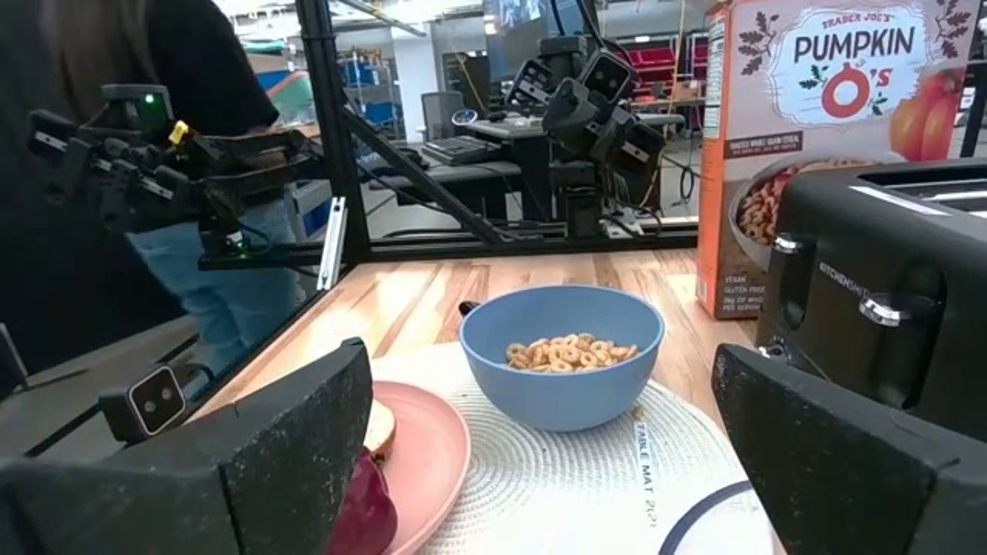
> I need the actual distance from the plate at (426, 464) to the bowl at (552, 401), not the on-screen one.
I get 96 millimetres.
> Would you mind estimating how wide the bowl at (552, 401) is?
My estimate is 125 millimetres.
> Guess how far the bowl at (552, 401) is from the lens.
317 millimetres or so.
